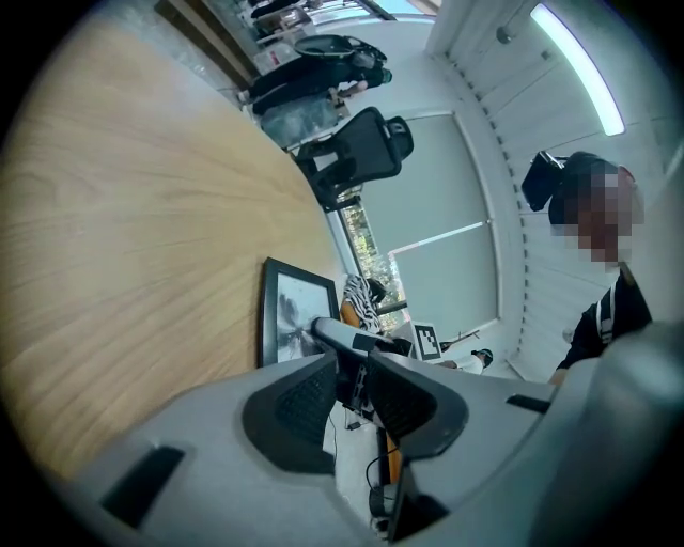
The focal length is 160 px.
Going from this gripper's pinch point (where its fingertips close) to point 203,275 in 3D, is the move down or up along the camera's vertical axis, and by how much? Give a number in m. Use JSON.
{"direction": "up", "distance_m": 0.052}

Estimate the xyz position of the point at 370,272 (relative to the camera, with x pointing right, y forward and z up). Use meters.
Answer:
(0.348, 2.303, -0.001)

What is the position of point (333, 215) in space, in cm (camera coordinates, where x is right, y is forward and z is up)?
(-15.6, 198.5, 73.9)

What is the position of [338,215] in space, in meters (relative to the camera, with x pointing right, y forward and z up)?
(-0.107, 2.100, 0.781)

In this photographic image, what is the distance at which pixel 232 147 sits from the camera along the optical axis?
17.0 centimetres

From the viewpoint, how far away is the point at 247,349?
0.13m

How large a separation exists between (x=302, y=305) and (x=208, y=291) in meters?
0.11

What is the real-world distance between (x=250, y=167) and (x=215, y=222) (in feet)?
0.48

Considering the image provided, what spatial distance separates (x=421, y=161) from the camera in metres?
1.84

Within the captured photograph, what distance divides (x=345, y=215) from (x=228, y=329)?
2.18 m

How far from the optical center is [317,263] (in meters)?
0.42

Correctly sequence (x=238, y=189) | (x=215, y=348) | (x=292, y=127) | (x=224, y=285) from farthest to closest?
(x=292, y=127) > (x=238, y=189) > (x=224, y=285) > (x=215, y=348)

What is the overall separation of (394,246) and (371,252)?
13.38 inches

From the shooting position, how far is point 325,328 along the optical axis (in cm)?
19.0

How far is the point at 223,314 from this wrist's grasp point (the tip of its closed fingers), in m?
0.12

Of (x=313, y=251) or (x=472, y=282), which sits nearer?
(x=313, y=251)

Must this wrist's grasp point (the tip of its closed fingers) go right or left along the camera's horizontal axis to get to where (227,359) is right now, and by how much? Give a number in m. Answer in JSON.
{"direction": "left", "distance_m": 0.106}

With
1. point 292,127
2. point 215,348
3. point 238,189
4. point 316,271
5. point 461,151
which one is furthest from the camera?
point 461,151

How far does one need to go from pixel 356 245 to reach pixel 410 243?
30.08 inches

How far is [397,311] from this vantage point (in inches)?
95.40

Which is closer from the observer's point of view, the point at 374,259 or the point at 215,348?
the point at 215,348

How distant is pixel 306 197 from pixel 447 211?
2.24 m

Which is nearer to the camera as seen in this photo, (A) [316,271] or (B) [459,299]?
(A) [316,271]

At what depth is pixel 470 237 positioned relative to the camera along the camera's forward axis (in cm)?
202.5

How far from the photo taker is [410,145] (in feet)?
2.75

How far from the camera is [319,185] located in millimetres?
1051

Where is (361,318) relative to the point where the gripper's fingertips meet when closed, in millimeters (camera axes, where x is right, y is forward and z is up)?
(139, 1379, -384)
